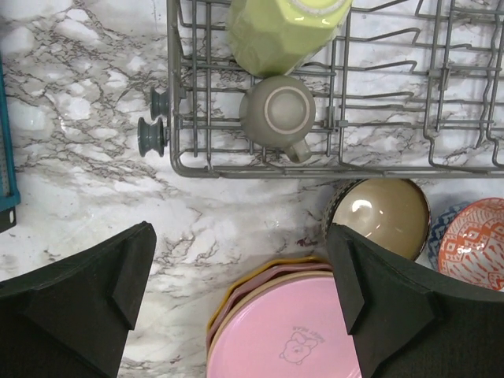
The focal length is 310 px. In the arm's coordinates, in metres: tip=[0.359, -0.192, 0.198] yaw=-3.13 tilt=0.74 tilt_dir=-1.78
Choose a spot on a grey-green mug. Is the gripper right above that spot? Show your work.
Grey-green mug: at (277, 108)
Spot straight below the gripper: (214, 184)
Offset right in the image ≈ 0.050 m
Offset up in the image ≈ 0.071 m
Image right, in the arm's axes = (cos(yaw), sin(yaw)) = (cos(-3.13), sin(-3.13)) = (-1.000, -0.012)
Image up, in the arm's axes = (-sin(yaw), cos(yaw)) = (0.012, -1.000)
Move = offset right × image right + offset up × image up = 0.050 × (-1.000, -0.012) + 0.071 × (0.012, -1.000) = (-0.049, -0.072) m
Target = tip + move = (0.359, -0.192) + (-0.049, -0.072) = (0.310, -0.264) m
Length of the move = √((-0.049)² + (-0.072)²) = 0.087 m
Lined up (within 0.02 m)? 0.087 ≥ 0.02, so no
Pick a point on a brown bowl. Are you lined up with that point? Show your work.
Brown bowl: at (387, 210)
Spot straight below the gripper: (214, 184)
Offset right in the image ≈ 0.192 m
Offset up in the image ≈ -0.033 m
Image right, in the arm's axes = (cos(yaw), sin(yaw)) = (cos(-3.13), sin(-3.13)) = (-1.000, -0.012)
Image up, in the arm's axes = (-sin(yaw), cos(yaw)) = (0.012, -1.000)
Move = offset right × image right + offset up × image up = 0.192 × (-1.000, -0.012) + (-0.033) × (0.012, -1.000) = (-0.192, 0.031) m
Target = tip + move = (0.359, -0.192) + (-0.192, 0.031) = (0.167, -0.161) m
Length of the move = √((-0.192)² + 0.031²) = 0.194 m
Lined up (within 0.02 m)? 0.194 ≥ 0.02, so no
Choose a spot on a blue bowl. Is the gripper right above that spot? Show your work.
Blue bowl: at (442, 222)
Spot straight below the gripper: (214, 184)
Offset right in the image ≈ 0.245 m
Offset up in the image ≈ -0.044 m
Image right, in the arm's axes = (cos(yaw), sin(yaw)) = (cos(-3.13), sin(-3.13)) = (-1.000, -0.012)
Image up, in the arm's axes = (-sin(yaw), cos(yaw)) = (0.012, -1.000)
Move = offset right × image right + offset up × image up = 0.245 × (-1.000, -0.012) + (-0.044) × (0.012, -1.000) = (-0.246, 0.041) m
Target = tip + move = (0.359, -0.192) + (-0.246, 0.041) = (0.113, -0.151) m
Length of the move = √((-0.246)² + 0.041²) = 0.249 m
Lined up (within 0.02 m)? 0.249 ≥ 0.02, so no
